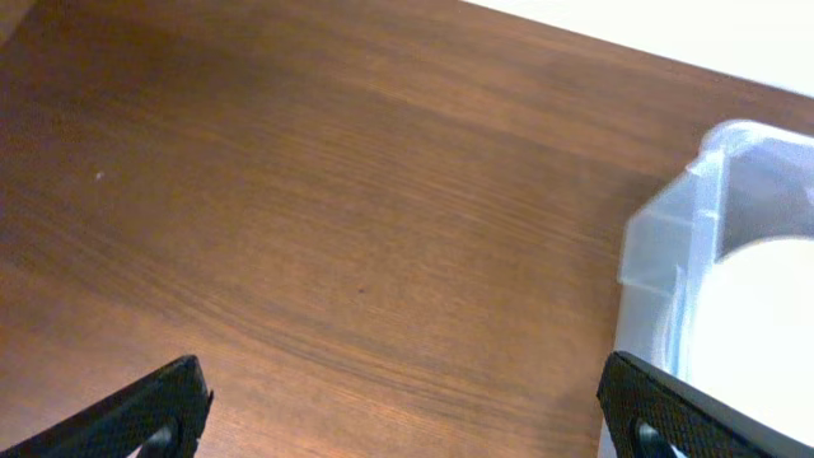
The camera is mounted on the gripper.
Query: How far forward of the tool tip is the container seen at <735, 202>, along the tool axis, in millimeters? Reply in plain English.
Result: Along where the gripper points, the separation between its tips and the container seen at <735, 202> is 237 millimeters.
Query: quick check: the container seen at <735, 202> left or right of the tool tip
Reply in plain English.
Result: Compared with the jaws, the container seen at <735, 202> is off to the right.
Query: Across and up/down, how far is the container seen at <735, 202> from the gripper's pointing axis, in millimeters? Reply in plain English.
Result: To line the gripper up with the container seen at <735, 202> in its own frame, it should move 265 millimeters right and 54 millimeters down.
